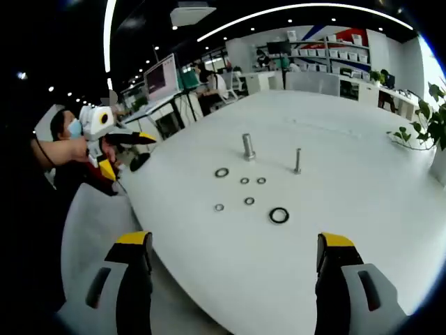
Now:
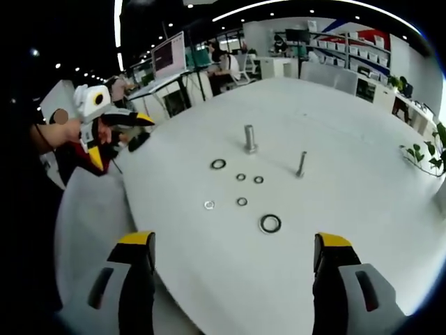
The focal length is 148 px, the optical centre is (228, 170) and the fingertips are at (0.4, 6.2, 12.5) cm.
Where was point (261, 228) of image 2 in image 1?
[271, 220]
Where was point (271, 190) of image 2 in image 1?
[274, 188]
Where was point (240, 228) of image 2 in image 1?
[250, 224]
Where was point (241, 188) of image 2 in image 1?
[246, 190]
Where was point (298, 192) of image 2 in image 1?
[298, 186]
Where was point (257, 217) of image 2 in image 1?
[265, 211]
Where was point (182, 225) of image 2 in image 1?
[193, 228]
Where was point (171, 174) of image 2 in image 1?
[177, 185]
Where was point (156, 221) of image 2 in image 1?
[166, 228]
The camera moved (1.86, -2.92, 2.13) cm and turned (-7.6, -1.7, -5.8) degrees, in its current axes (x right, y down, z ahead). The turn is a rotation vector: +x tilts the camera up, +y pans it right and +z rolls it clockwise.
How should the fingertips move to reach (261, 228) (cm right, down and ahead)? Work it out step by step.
Same point in image 1: (271, 220)
Lens distortion: small
Corrected for the turn = (271, 220) rotated by (7.6, 1.7, 5.8) degrees = (270, 203)
Disparity in y = 203 - 228 = -25 px
Pixels from centre = 203 - 170 = 33 px
Depth = (focal length * move down - pixels from centre * move ahead) / disparity = (148 * (-2.92) - 33 * 2.13) / (-25) = (-432.16 - 70.29) / (-25) = -502.45 / (-25) = 20.1 cm
Right of the camera: about 4.9 cm
Down from the camera: about 8.4 cm
From the fingertips = (right, down, depth) - fingertips = (4.9, 8.4, 20.1) - (0.4, 6.2, 12.5) = (4.5, 2.2, 7.6) cm
Between the fingers? no
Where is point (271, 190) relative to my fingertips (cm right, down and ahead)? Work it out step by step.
Same point in image 1: (274, 188)
Lens distortion: small
Corrected for the turn = (274, 188) rotated by (7.6, 1.7, 5.8) degrees = (277, 173)
Disparity in y = 173 - 190 = -17 px
Pixels from centre = 173 - 170 = 3 px
Depth = (focal length * move down - pixels from centre * move ahead) / disparity = (148 * (-2.92) - 3 * 2.13) / (-17) = (-432.16 - 6.39) / (-17) = -438.55 / (-17) = 25.8 cm
Right of the camera: about 7.8 cm
Down from the camera: about 3.7 cm
From the fingertips = (right, down, depth) - fingertips = (7.8, 3.7, 25.8) - (0.4, 6.2, 12.5) = (7.4, -2.5, 13.3) cm
Between the fingers? no
